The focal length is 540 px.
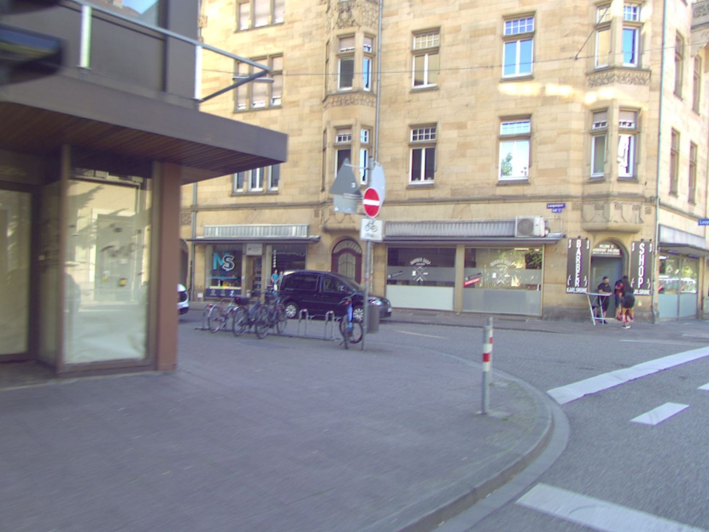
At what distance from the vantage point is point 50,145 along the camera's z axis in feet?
21.6

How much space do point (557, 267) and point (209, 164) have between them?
16839 millimetres

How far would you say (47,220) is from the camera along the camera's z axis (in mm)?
6763

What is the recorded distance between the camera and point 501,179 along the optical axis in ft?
72.1

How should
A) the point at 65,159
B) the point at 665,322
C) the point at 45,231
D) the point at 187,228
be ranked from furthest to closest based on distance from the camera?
the point at 187,228, the point at 665,322, the point at 45,231, the point at 65,159

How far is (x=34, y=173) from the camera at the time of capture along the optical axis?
6.80 m

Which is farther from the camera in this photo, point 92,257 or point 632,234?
point 632,234

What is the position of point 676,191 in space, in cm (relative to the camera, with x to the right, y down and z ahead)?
(1296, -290, 2359)

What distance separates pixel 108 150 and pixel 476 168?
1773 centimetres

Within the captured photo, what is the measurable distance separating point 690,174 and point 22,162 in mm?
26279

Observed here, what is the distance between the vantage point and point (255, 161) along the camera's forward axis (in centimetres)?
727

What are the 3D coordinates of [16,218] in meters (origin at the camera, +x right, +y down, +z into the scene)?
(-4.42, -0.61, 6.70)

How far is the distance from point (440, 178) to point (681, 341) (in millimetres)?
10403

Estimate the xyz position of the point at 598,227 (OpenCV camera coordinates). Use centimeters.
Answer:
(901, -134, 2129)

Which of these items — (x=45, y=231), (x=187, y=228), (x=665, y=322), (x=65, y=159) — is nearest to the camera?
(x=65, y=159)

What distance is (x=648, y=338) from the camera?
16.5m

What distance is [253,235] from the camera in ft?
80.2

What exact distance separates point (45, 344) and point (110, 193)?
2.09 m

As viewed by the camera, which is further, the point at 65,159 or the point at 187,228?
the point at 187,228

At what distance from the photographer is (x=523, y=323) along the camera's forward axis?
19.5 metres

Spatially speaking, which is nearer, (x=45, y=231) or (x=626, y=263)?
(x=45, y=231)

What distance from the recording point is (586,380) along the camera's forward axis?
29.0ft

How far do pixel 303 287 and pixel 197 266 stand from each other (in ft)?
29.5
